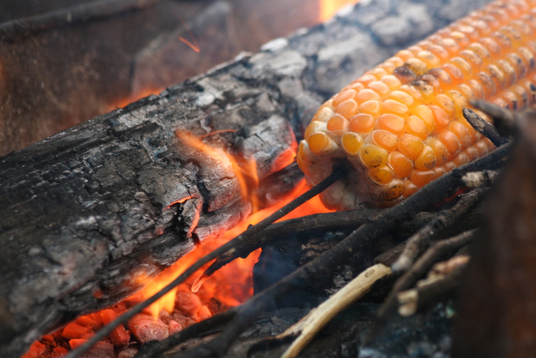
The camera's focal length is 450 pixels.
The dark stick at 414,277 has a depth from the camera of twenty-one centimetres.
The depth of point 35,195 is twenty-six centimetres.
From where the picture was taken, point 377,275 is about twenty-four centimetres away.
In this photo, of point 512,301 and point 45,258, the one closer to the camera is point 512,301.
The distance from point 35,195 to the dark stick at 414,277 is twenty-one centimetres.
Measured point to point, point 45,258 and point 512,301 are twenty-two centimetres apart.
